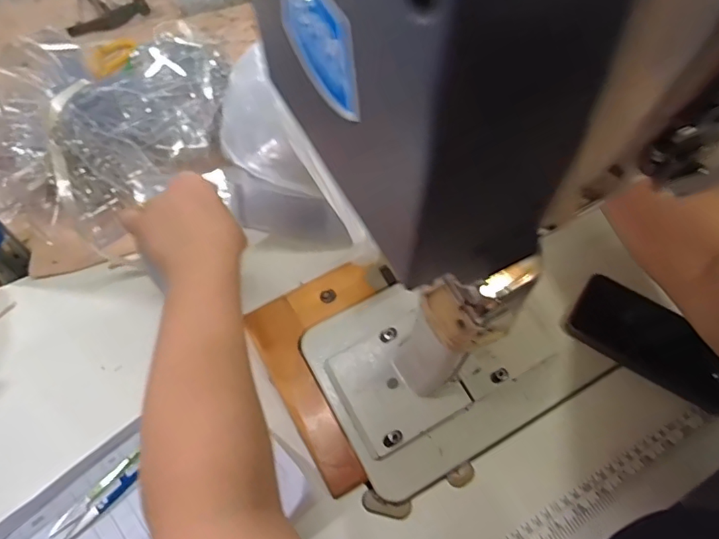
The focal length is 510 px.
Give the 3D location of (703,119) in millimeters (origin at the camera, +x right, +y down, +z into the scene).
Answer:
(125, -54, 179)

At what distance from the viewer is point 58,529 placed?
0.435m

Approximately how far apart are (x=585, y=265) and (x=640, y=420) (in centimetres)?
16.5

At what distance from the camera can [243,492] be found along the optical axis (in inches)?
10.95

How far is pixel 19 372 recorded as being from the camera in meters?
0.524

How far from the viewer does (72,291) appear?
569 mm

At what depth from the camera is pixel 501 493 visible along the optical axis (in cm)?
42.0

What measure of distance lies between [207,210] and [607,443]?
39.5 cm

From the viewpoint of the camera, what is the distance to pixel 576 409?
451 millimetres

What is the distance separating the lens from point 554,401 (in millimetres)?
456

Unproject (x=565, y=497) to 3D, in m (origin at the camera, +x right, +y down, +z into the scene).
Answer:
(0.172, 0.190, 0.413)

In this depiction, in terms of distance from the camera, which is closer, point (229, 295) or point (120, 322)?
point (229, 295)

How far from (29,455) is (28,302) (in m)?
0.166

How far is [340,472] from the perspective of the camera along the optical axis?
436mm

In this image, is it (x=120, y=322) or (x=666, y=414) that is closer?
(x=666, y=414)

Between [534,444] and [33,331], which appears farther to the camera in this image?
[33,331]

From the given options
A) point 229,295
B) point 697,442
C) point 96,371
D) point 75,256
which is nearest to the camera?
point 229,295

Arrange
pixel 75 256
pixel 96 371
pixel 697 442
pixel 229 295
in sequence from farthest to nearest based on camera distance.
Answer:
pixel 75 256
pixel 96 371
pixel 697 442
pixel 229 295

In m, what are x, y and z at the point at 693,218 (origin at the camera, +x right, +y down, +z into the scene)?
(0.239, -0.037, 0.351)

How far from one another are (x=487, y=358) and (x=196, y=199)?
0.954 feet

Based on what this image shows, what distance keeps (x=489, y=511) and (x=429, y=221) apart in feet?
1.042

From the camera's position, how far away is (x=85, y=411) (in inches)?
19.61

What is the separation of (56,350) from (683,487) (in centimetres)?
59.5
